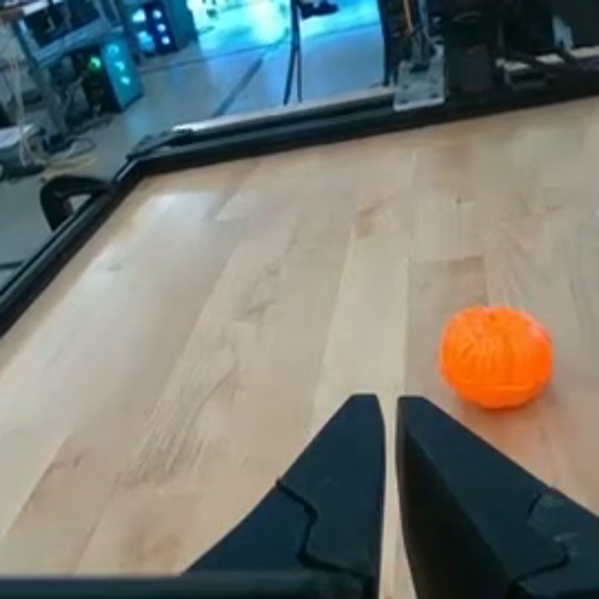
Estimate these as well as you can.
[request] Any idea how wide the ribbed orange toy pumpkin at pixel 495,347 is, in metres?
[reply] ~0.050 metres
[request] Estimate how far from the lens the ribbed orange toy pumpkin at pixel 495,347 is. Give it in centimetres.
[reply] ~32.5 centimetres
